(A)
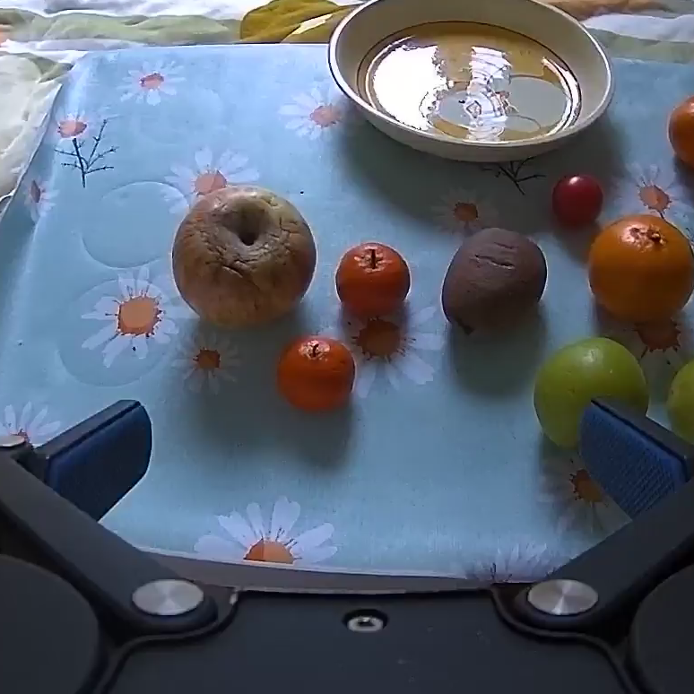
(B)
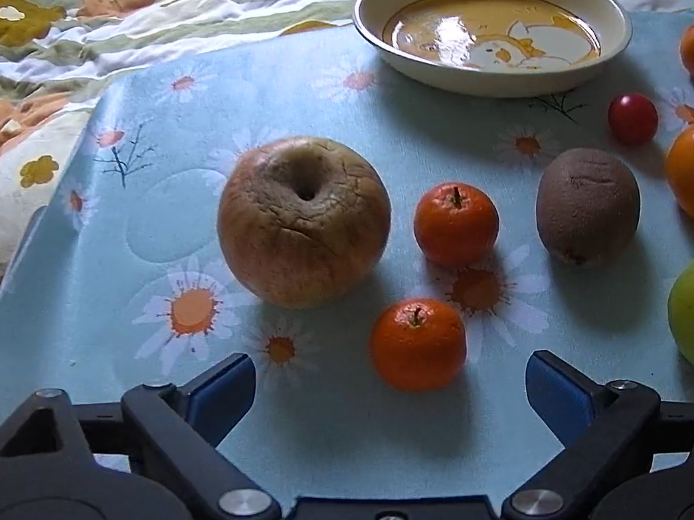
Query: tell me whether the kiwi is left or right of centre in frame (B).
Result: right
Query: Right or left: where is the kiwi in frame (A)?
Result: right
